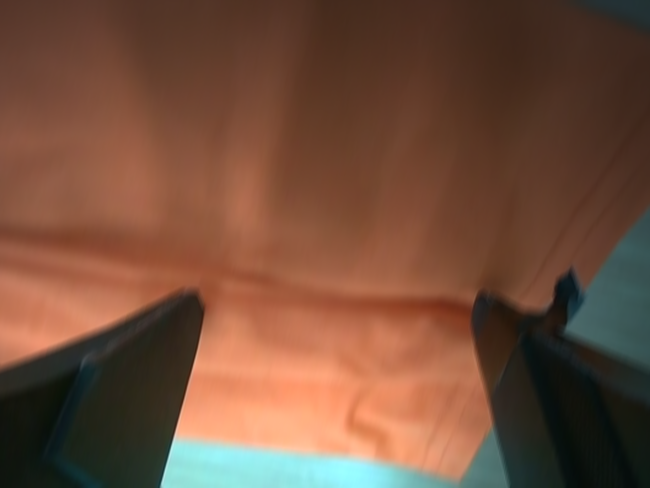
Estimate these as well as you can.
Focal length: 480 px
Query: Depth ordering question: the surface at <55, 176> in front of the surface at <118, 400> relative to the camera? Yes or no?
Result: No
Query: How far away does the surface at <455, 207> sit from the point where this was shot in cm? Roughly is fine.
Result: Approx. 15 centimeters
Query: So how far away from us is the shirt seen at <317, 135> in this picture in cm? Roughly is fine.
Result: Approx. 15 centimeters
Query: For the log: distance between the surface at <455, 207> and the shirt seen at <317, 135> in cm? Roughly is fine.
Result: Approx. 5 centimeters
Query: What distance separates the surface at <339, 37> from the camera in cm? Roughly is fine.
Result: Approx. 13 centimeters
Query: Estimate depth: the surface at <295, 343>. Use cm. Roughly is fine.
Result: Approx. 17 centimeters
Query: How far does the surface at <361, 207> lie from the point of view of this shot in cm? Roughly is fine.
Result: Approx. 16 centimeters
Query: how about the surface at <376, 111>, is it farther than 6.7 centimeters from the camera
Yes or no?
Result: Yes
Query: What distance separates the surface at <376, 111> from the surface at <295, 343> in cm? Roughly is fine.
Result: Approx. 8 centimeters
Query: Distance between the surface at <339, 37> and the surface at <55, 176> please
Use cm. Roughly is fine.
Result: Approx. 10 centimeters
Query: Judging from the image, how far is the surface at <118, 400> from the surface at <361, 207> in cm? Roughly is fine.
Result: Approx. 9 centimeters
